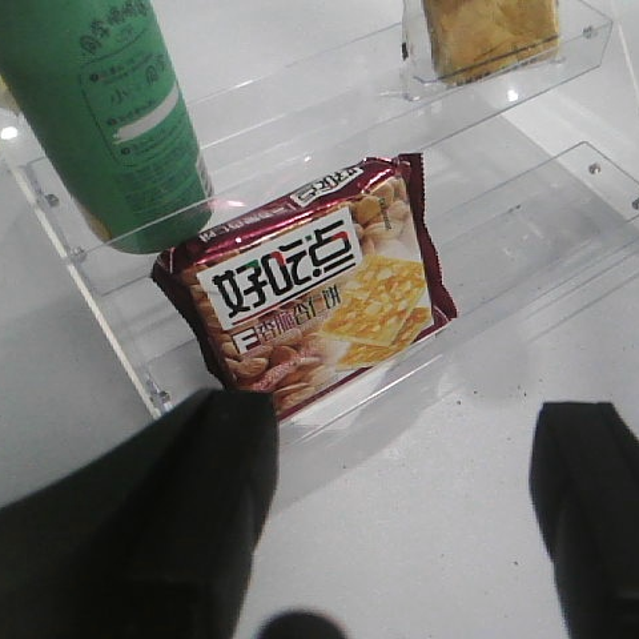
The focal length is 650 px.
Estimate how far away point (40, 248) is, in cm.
47.0
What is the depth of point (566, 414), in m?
0.107
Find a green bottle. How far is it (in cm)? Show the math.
Location: (85, 69)
Endpoints: (37, 137), (179, 88)
Size in pixels = √((179 - 37)² + (137 - 88)²) = 150 px
Real size ≈ 6.3 cm
Depth = focal length · real size / size in pixels = 650 · 6.3 / 150 = 27.3 cm
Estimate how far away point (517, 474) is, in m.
0.368
